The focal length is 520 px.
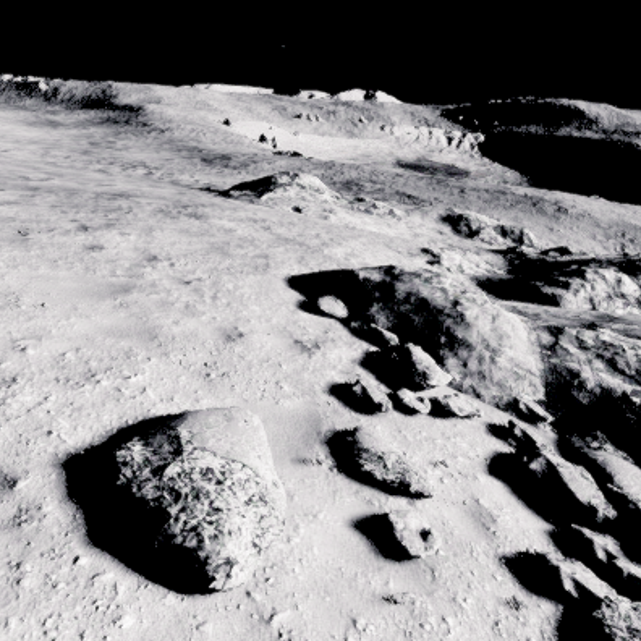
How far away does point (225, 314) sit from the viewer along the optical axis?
26.8 ft

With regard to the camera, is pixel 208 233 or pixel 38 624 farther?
pixel 208 233

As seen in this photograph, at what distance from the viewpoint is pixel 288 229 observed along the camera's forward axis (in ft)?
64.3

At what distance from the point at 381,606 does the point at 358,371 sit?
4.20 meters

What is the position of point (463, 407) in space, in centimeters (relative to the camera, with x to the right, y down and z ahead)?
(202, 123, 712)

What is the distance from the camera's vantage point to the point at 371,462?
202 inches

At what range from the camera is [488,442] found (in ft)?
22.2

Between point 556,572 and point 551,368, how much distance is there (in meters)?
5.31

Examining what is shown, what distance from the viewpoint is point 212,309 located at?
8242 mm

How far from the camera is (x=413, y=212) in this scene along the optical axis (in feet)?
124

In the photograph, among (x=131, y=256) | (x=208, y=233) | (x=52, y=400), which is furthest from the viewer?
(x=208, y=233)

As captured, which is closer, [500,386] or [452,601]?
[452,601]

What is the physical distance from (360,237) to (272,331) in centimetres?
1664

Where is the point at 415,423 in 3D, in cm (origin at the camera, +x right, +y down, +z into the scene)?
(124, 135, 660)

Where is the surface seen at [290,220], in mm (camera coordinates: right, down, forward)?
(-1251, -4241, 22999)

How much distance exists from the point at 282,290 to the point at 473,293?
13.0 feet

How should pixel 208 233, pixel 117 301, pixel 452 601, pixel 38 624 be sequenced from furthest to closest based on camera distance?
pixel 208 233 → pixel 117 301 → pixel 452 601 → pixel 38 624

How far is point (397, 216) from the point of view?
36.2m

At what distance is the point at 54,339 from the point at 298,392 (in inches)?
112

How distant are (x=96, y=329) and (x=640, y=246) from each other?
46484mm

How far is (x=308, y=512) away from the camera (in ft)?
14.3

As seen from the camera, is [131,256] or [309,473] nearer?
[309,473]

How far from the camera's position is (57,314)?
260 inches
